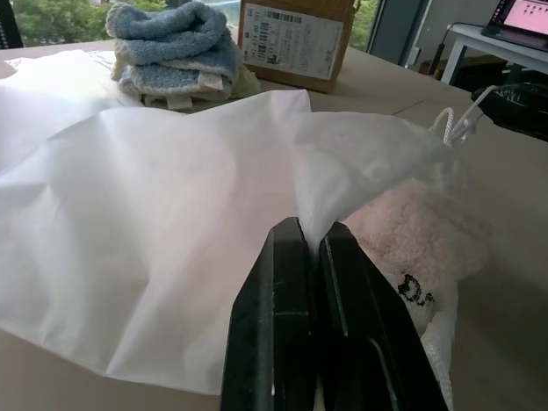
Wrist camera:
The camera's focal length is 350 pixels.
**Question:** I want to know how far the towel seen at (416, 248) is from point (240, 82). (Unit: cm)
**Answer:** 30.4 centimeters

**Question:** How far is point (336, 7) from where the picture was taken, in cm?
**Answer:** 40.7 centimeters

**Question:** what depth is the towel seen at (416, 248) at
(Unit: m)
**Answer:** 0.136 meters

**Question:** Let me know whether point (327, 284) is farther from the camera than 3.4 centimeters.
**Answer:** yes

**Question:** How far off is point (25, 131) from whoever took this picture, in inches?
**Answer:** 10.9 inches

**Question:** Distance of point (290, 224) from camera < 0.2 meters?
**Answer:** yes

